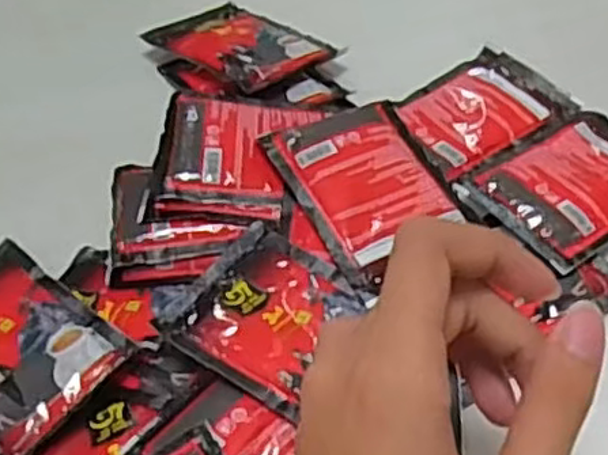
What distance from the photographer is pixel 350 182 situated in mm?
373

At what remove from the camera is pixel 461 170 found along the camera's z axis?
1.337 feet

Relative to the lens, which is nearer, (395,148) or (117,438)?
(117,438)

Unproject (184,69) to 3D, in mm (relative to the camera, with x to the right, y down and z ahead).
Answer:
(-65, -86, 470)

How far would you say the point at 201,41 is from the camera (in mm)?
476

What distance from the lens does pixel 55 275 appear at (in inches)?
15.09

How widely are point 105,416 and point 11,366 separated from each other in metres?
0.045

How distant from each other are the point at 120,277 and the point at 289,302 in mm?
83

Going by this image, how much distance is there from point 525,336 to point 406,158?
14.4 cm

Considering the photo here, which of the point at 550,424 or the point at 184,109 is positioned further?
the point at 184,109

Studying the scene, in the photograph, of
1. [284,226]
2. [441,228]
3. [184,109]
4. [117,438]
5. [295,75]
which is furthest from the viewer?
[295,75]

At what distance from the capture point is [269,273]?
35.3 cm

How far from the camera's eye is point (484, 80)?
449 mm

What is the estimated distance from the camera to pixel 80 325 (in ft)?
1.160

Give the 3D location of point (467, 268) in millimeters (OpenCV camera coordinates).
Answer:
(46, 11, 240)

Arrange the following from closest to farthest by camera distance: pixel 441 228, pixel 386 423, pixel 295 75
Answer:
pixel 386 423
pixel 441 228
pixel 295 75

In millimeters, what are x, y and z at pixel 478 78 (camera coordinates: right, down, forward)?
(92, -79, 452)

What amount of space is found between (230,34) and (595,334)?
0.967 feet

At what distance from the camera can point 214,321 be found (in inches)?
13.19

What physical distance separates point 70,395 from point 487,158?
0.219m

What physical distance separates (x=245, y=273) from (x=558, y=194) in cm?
14.2

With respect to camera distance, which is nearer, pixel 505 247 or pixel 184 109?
pixel 505 247

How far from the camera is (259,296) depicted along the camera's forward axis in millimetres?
344
